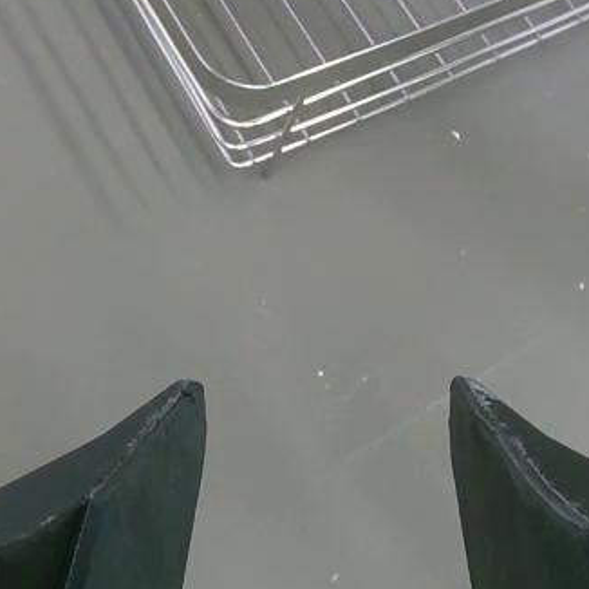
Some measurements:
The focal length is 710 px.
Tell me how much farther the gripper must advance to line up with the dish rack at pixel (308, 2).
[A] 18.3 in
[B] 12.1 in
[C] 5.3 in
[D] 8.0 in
[B]
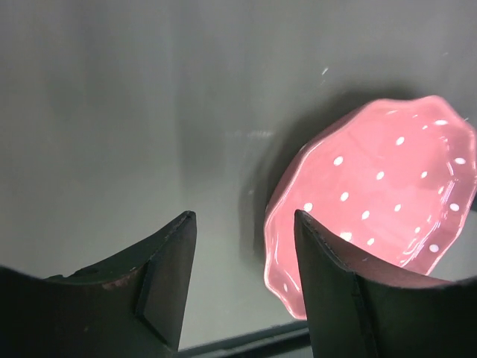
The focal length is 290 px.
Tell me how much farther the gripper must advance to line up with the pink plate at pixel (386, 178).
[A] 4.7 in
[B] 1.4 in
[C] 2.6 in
[C]
